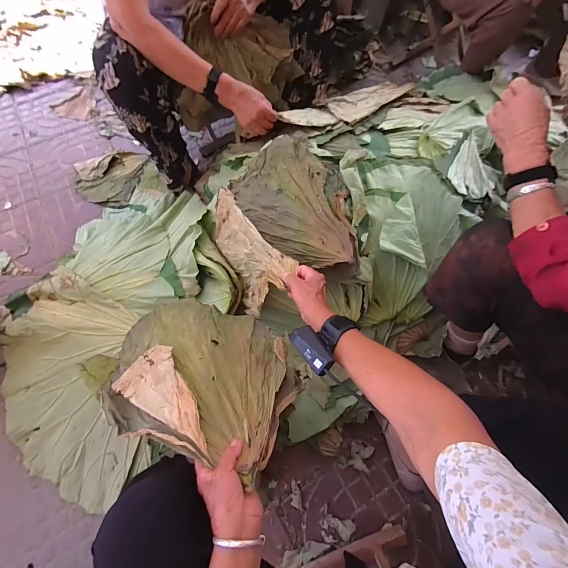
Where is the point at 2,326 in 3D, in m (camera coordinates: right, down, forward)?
(-0.694, 0.105, 0.775)

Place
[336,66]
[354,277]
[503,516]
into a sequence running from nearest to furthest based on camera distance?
[503,516], [354,277], [336,66]

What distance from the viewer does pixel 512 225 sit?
20.20 inches

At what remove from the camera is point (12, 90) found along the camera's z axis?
4.657 feet

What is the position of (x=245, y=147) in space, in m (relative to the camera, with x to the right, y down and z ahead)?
(-0.113, -0.404, 0.931)

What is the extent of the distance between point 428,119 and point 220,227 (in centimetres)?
68.0

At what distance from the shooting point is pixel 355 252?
69.6 centimetres

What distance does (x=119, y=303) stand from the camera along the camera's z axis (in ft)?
2.699

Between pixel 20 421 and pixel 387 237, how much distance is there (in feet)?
3.263

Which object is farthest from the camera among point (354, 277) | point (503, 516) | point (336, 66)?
point (336, 66)

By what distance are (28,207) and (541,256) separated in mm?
1491

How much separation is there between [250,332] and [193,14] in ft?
2.485

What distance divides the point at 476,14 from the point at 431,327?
102.9 cm

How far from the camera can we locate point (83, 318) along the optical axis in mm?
811

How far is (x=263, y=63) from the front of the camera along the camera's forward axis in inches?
34.48

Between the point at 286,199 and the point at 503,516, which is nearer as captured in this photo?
the point at 503,516

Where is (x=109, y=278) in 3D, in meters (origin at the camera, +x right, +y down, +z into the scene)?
(-0.468, -0.014, 0.840)

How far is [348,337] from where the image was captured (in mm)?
444

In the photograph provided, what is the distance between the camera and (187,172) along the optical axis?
106.2 cm

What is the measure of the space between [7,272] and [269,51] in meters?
1.050

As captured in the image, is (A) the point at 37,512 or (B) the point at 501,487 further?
(A) the point at 37,512

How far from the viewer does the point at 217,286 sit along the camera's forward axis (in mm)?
830
